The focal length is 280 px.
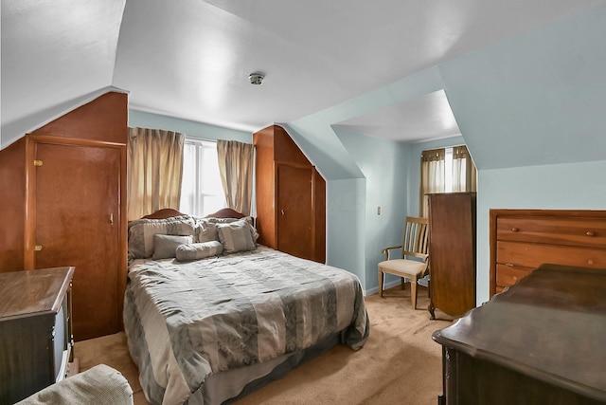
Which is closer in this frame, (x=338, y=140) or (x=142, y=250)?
(x=142, y=250)

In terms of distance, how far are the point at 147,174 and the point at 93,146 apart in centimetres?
70

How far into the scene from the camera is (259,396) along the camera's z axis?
1847 mm

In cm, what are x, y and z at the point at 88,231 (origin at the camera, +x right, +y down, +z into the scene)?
(-201, 28, 261)

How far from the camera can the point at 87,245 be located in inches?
102

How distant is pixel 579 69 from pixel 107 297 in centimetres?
406

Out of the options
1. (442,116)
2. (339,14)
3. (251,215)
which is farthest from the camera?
(251,215)

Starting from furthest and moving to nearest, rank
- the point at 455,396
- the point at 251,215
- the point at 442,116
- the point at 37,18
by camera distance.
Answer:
1. the point at 251,215
2. the point at 442,116
3. the point at 37,18
4. the point at 455,396

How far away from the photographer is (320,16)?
1.58m

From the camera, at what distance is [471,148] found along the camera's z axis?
101 inches

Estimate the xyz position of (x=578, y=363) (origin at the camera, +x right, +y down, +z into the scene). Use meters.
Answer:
(0.61, 0.36, 0.62)

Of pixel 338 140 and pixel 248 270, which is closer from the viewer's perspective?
pixel 248 270

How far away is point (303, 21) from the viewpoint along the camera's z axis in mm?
1625

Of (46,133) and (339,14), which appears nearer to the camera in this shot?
(339,14)

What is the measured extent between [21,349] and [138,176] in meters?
2.35

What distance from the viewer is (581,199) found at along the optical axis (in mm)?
2107

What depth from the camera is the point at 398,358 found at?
7.49ft

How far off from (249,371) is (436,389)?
4.19 feet

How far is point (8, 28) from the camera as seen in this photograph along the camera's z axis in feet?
3.26

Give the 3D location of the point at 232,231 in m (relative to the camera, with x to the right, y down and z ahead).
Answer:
(-0.87, 0.36, 3.43)

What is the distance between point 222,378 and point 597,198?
2901mm

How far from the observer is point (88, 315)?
2.59m

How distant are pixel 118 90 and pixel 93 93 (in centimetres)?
23
